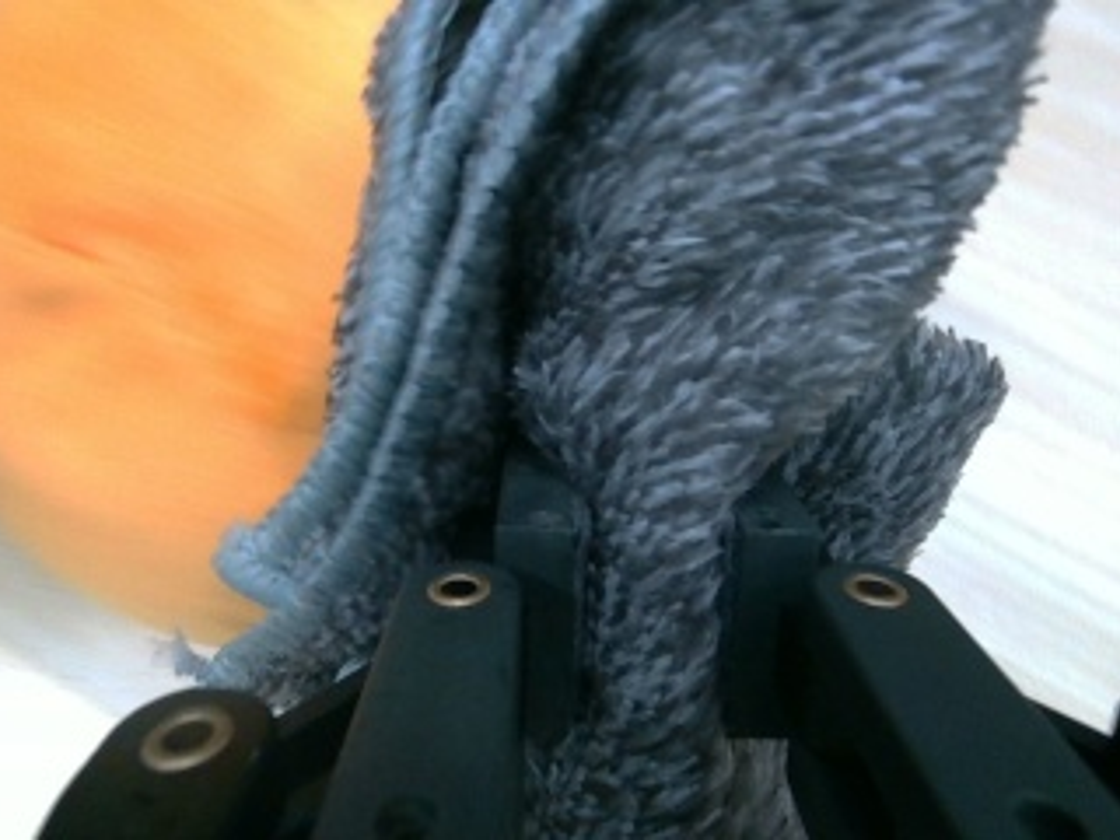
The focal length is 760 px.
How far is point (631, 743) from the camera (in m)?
0.078
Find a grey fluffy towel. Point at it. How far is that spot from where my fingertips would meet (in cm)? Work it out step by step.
Where the fingertips would meet: pixel (618, 464), depth ≈ 11.2 cm
Grey fluffy towel: pixel (680, 183), depth ≈ 7.0 cm
Ahead = object depth - fingertip depth = 7.0 - 11.2 = -4.2 cm
Right of the fingertips ≈ 0.2 cm
Down from the fingertips ≈ -2.8 cm
Total distance = sqrt(ahead^2 + right^2 + down^2) = sqrt((-4.2)^2 + 0.2^2 + (-2.8)^2) = 5.1 cm
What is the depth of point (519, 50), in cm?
6.9
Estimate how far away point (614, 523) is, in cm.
7.6
